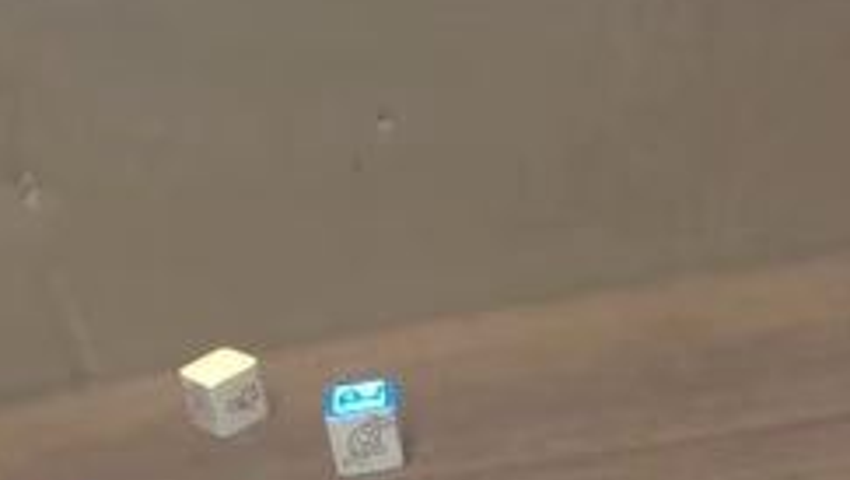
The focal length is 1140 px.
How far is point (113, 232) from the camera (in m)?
0.61
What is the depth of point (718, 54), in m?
0.56
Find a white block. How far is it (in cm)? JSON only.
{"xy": [365, 401], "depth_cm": 48.2}
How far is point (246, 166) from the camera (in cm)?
59.0
